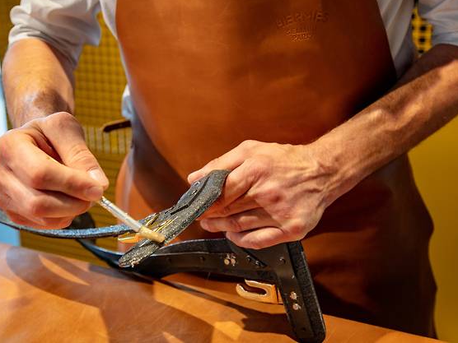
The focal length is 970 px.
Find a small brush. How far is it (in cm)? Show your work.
Location: (130, 220)
Opposite edges: (99, 200), (162, 242)
Span in pixels = √((162 - 99)² + (242 - 200)²) = 76 px
Physical span ≈ 6.2 cm
Distance from the camera = focal length · physical span / span in pixels = 970 · 6.2 / 76 = 79.1 cm
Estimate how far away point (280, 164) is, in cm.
81.6
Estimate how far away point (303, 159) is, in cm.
83.4
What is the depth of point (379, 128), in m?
0.879
